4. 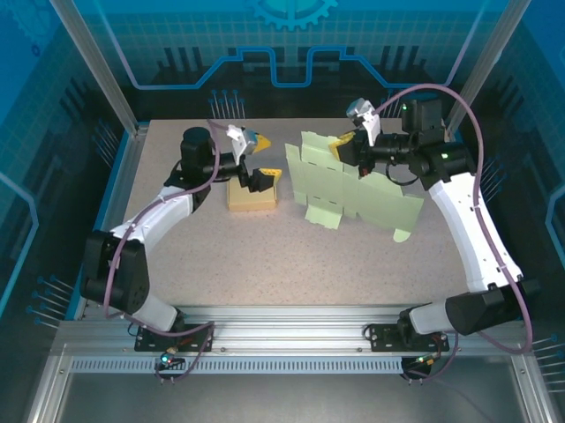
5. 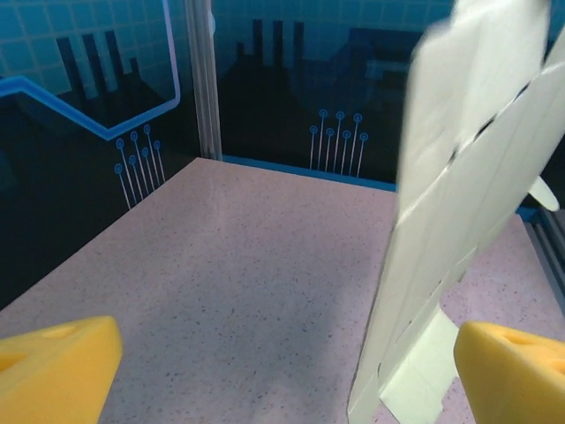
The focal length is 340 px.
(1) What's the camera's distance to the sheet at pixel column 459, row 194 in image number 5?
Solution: Around 14.3cm.
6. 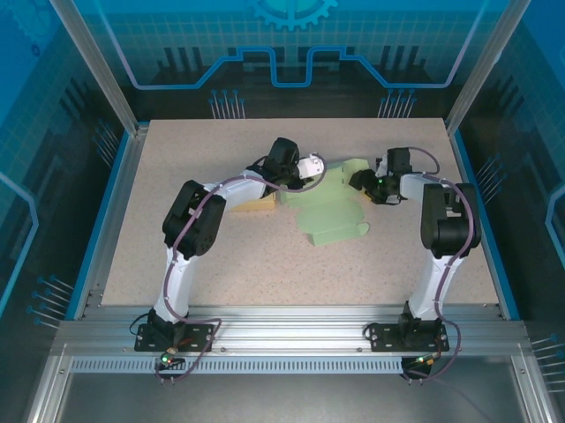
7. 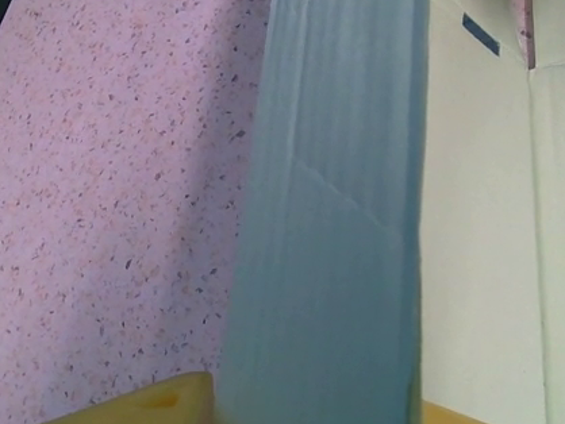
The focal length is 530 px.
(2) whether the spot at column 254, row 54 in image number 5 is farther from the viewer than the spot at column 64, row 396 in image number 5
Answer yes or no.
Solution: yes
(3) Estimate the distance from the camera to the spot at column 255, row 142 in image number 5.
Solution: The depth is 82.5cm.
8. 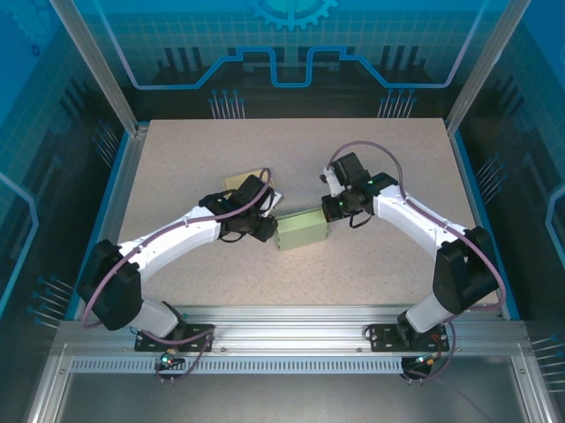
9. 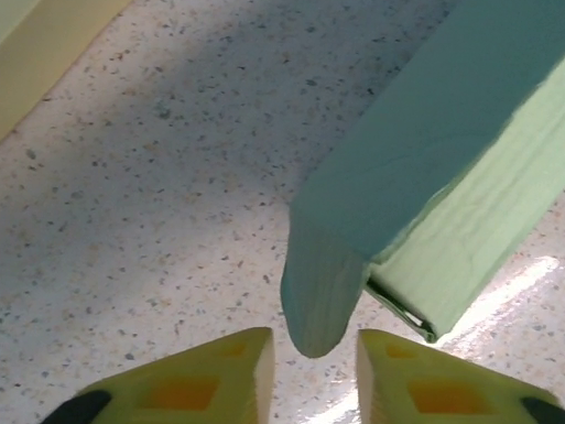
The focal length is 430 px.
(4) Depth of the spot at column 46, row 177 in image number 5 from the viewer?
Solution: I'd estimate 47.1cm.
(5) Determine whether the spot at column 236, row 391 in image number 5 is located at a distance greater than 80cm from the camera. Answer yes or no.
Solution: no
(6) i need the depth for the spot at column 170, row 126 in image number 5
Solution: About 71.3cm.
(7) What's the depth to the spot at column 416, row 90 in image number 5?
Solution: Depth: 7.9cm.
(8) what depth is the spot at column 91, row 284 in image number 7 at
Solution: Depth: 22.4cm.
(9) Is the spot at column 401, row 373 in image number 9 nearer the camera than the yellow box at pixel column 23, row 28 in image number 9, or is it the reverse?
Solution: I'd say the spot at column 401, row 373 in image number 9.
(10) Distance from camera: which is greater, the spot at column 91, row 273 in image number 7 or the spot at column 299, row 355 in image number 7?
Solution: Probably the spot at column 91, row 273 in image number 7.
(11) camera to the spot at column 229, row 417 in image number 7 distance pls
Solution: It's roughly 6.6cm from the lens.
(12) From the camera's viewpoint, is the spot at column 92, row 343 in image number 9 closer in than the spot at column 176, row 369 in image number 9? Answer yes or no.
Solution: no
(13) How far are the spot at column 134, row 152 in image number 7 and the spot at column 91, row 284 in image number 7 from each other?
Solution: Around 6.2cm, point to point.
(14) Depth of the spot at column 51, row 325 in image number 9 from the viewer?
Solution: Close to 20.8cm.
